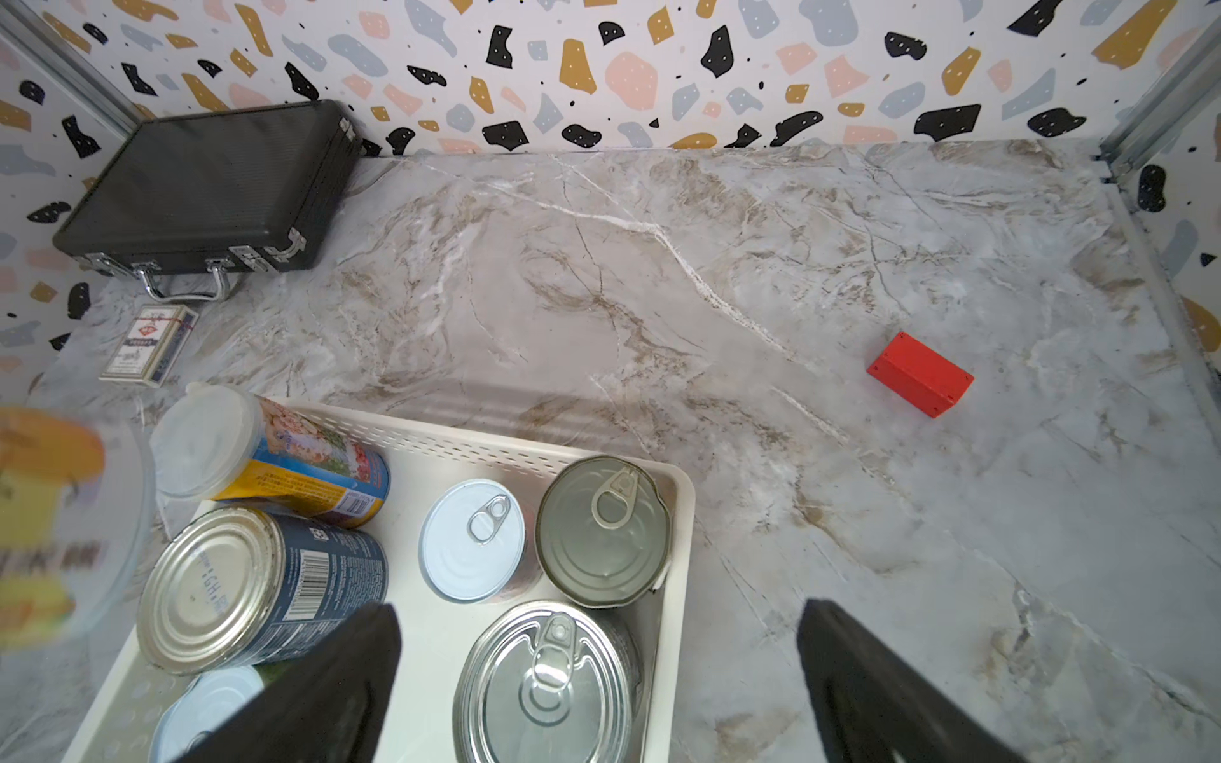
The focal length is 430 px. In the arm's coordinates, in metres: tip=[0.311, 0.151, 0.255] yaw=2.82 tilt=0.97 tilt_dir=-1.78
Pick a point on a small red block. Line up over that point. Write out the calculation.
Small red block: pixel (921, 374)
Where the gripper would land: (656, 626)
Error right in the image ~ 0.207 m
Error up in the image ~ 0.158 m
Image right, in the arm's axes = (cos(yaw), sin(yaw)) = (cos(2.82), sin(2.82)) = (-0.949, 0.316)
Image up, in the arm's axes = (-sin(yaw), cos(yaw)) = (-0.316, -0.949)
Move = error right * image right + error up * image up = 0.207 * (-0.949, 0.316) + 0.158 * (-0.316, -0.949) = (-0.246, -0.085) m
Target = tip + move = (0.311, 0.151) + (-0.246, -0.085) = (0.065, 0.066) m
Distance to move = sqrt((-0.246)**2 + (-0.085)**2) = 0.260 m
Already lined up (within 0.02 m)? 0.260 >= 0.02, so no
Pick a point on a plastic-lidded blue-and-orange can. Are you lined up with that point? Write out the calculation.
Plastic-lidded blue-and-orange can: pixel (264, 455)
Where the gripper would land: (656, 626)
Error right in the image ~ -0.226 m
Error up in the image ~ 0.083 m
Image right, in the arm's axes = (cos(yaw), sin(yaw)) = (cos(2.82), sin(2.82)) = (-0.949, 0.316)
Image up, in the arm's axes = (-sin(yaw), cos(yaw)) = (-0.316, -0.949)
Move = error right * image right + error up * image up = -0.226 * (-0.949, 0.316) + 0.083 * (-0.316, -0.949) = (0.188, -0.150) m
Target = tip + move = (0.311, 0.151) + (0.188, -0.150) = (0.499, 0.001) m
Distance to move = sqrt(0.188**2 + (-0.150)**2) = 0.241 m
Lined up (within 0.02 m)? 0.241 >= 0.02, so no
